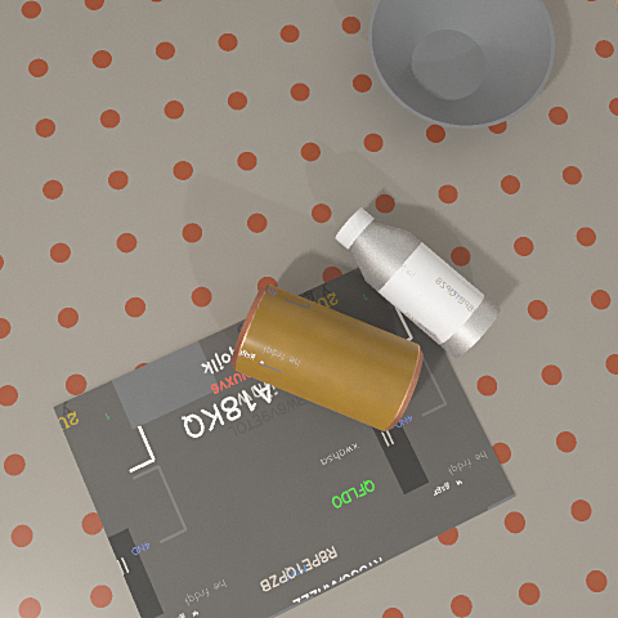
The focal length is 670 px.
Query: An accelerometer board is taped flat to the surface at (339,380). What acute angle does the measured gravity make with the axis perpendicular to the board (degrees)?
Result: 25
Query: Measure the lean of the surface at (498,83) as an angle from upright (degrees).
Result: 47
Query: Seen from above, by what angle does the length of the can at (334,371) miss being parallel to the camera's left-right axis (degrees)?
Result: 22
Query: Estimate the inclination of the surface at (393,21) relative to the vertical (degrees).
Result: 45
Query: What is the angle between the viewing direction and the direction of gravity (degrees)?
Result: 9
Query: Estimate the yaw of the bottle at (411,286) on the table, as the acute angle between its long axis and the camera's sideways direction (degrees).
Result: 41
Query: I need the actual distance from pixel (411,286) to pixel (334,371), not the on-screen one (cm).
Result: 9
